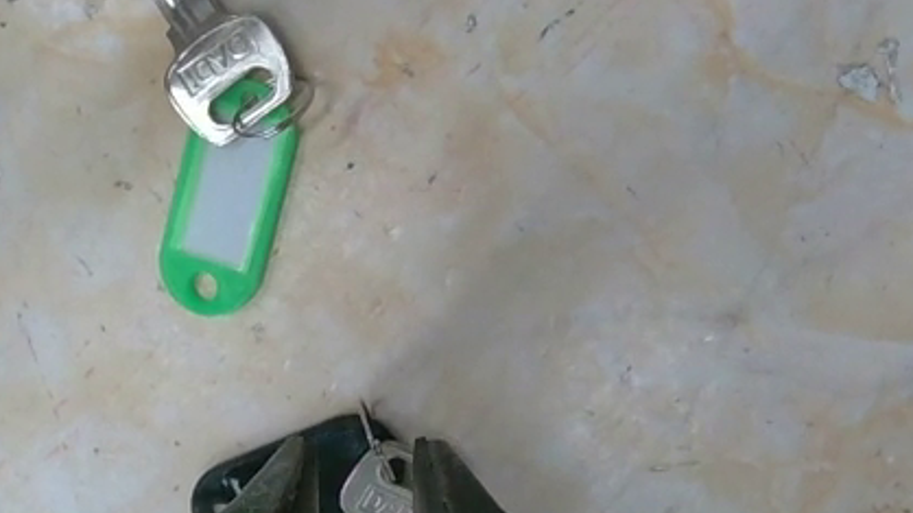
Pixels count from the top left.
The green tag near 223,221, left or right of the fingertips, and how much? 3.0 centimeters to the left.
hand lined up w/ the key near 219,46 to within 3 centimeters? Nope.
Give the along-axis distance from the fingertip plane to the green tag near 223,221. 5.1 centimeters.
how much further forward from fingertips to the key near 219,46 7.1 centimeters.
